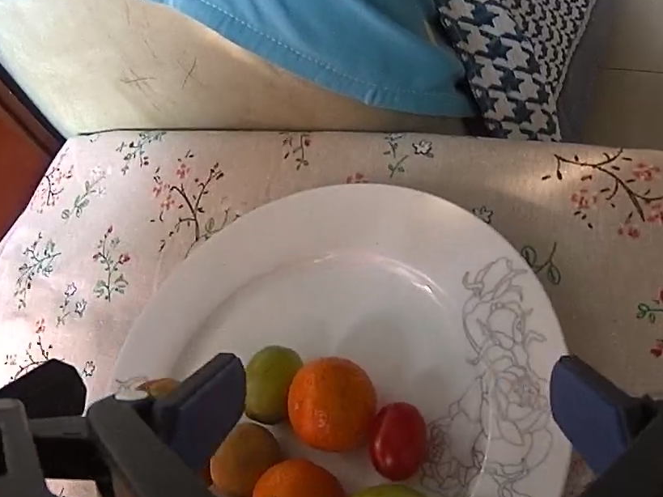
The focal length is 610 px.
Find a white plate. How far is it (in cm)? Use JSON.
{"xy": [393, 279], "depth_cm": 24.1}
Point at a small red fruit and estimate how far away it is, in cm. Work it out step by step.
Pixel: (397, 436)
Opposite edges: (370, 441), (426, 441)
Size in the image = 426 − 370 = 56 px
Real size ≈ 1.8 cm
Depth = focal length × real size ÷ size in the image = 610 × 1.8 ÷ 56 = 19.6 cm
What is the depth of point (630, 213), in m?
0.223
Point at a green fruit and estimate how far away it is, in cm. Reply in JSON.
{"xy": [272, 367], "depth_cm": 21.7}
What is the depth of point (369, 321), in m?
0.236
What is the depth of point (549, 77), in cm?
38.2
